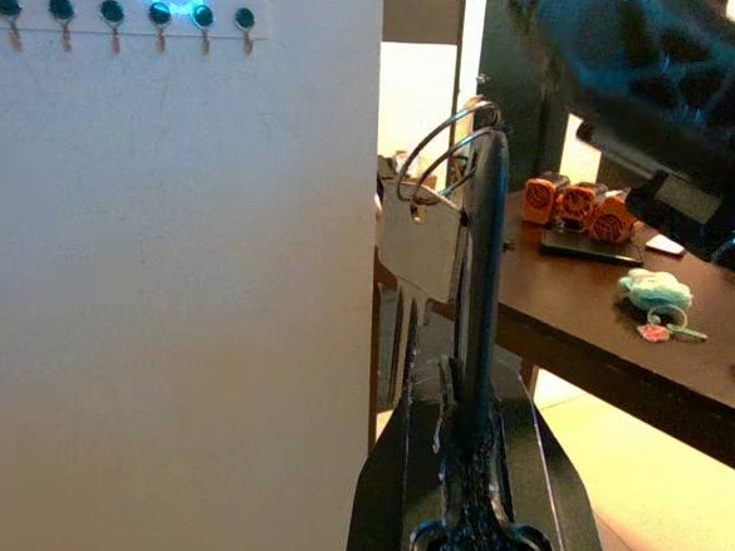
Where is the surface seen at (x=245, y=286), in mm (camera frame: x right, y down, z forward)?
(-156, 15, 671)

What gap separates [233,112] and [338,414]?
483 millimetres

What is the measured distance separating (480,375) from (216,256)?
0.599 meters

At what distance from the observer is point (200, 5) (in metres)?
0.526

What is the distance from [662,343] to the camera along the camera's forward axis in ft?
1.925

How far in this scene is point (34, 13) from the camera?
1.568 ft

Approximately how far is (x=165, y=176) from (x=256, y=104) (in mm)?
131

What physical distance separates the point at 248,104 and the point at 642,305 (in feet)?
1.797

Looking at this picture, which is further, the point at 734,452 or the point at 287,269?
the point at 287,269

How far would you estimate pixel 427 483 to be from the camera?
0.069 m

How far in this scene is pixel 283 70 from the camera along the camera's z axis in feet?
1.933

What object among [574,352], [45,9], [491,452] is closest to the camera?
[491,452]

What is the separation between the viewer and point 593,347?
1.900ft

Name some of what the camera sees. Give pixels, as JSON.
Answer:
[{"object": "keys", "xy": [419, 239]}]

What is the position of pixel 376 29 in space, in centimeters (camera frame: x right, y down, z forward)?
(1.2, -29.5, 61.7)

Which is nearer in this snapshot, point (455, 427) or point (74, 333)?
point (455, 427)

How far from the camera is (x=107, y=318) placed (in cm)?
61.1

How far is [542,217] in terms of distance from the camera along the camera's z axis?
90.7 cm
